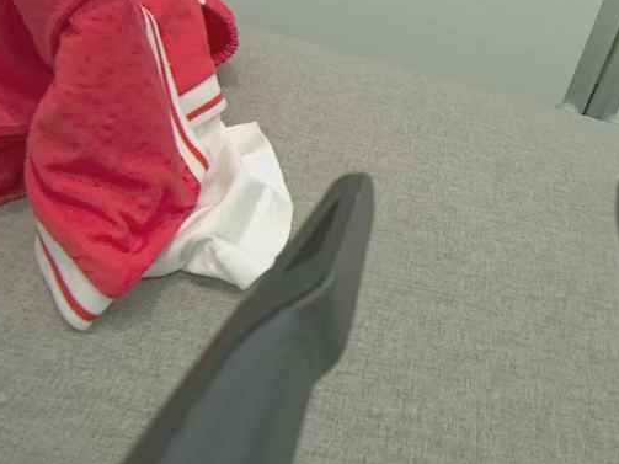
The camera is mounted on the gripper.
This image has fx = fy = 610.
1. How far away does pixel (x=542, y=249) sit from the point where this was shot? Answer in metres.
Somewhere near 0.293 metres.
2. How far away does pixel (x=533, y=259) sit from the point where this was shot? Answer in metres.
Somewhere near 0.287 metres.
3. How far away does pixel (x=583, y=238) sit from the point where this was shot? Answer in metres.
Somewhere near 0.302 metres.
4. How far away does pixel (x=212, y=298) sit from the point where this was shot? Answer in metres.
Somewhere near 0.259 metres.
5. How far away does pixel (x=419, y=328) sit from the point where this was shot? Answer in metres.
Somewhere near 0.253 metres.
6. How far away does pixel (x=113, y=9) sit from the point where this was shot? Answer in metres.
Somewhere near 0.220 metres.
